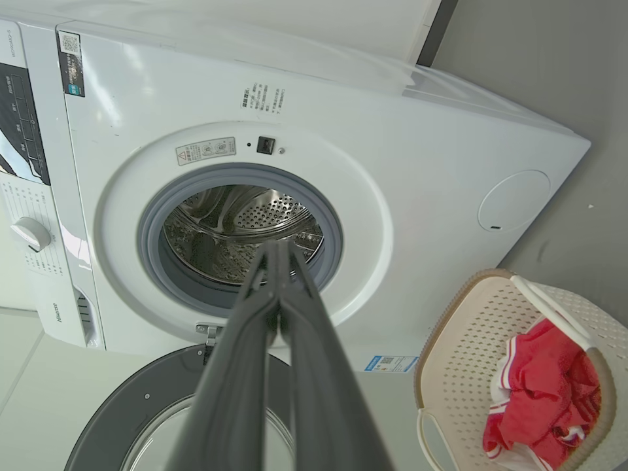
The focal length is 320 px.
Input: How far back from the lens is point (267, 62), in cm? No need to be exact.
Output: about 37 cm
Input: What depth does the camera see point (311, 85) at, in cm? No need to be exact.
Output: about 38 cm
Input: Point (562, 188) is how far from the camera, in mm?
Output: about 564 mm
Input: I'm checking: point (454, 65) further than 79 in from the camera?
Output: nope
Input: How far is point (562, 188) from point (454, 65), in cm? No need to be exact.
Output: about 47 cm
